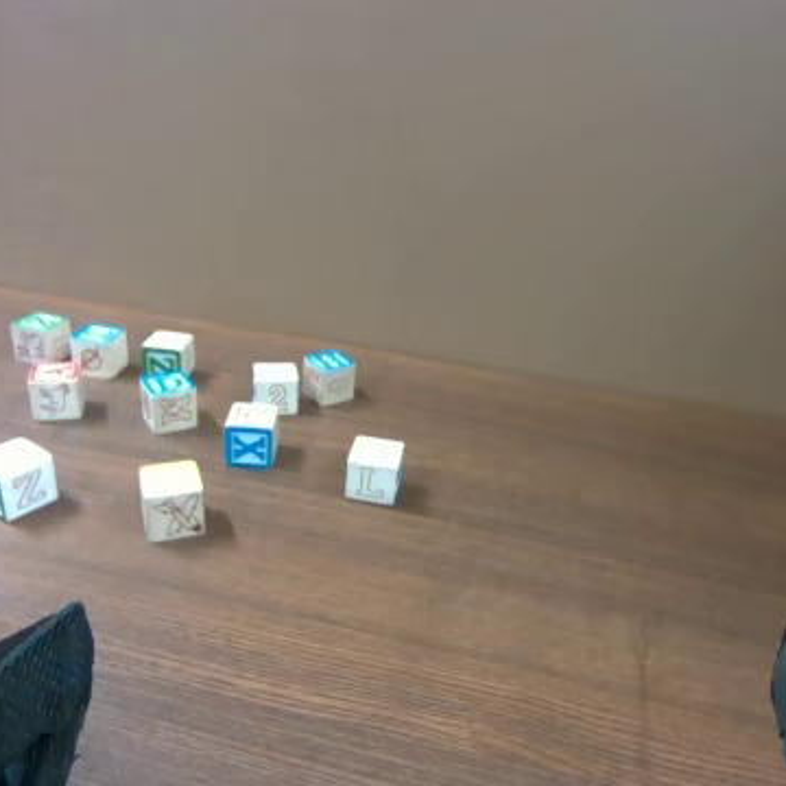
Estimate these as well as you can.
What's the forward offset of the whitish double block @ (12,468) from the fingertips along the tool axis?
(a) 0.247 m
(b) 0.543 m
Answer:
(a)
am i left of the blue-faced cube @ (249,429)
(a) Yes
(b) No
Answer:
(b)
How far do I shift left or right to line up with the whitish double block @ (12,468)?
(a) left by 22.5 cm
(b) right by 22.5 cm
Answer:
(a)
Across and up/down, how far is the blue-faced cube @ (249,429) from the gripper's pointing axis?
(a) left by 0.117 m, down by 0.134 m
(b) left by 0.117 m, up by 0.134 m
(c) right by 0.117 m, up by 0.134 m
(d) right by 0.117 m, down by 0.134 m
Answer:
(a)
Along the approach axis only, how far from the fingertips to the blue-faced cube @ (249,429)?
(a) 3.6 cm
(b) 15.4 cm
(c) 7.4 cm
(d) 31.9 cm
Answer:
(d)
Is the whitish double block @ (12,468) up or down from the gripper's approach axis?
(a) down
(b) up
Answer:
(a)
